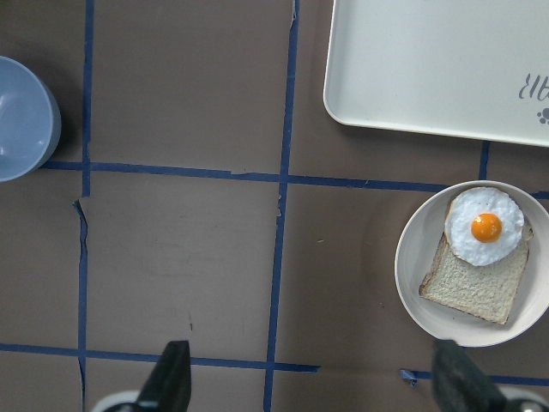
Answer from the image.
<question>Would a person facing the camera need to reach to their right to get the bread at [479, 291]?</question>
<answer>no</answer>
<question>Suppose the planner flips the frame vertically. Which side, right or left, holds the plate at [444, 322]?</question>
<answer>right</answer>
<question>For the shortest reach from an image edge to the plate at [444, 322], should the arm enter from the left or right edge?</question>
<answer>right</answer>
